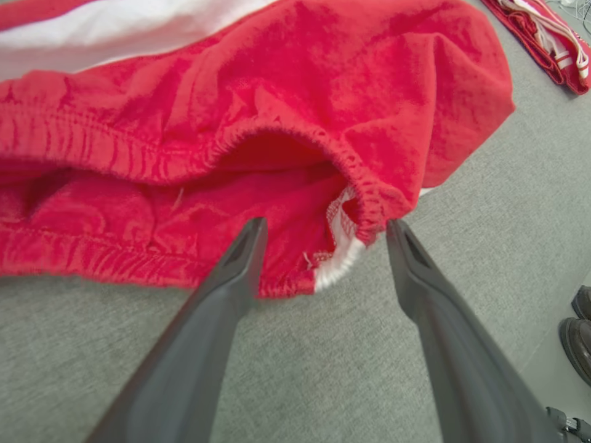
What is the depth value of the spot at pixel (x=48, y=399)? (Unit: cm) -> 9.7 cm
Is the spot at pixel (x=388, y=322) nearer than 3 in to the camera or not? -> nope
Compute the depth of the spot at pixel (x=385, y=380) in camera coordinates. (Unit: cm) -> 13.2 cm
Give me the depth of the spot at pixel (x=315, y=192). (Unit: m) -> 0.127 m
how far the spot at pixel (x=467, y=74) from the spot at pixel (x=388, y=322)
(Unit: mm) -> 122 mm
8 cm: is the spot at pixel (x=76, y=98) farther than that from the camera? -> yep
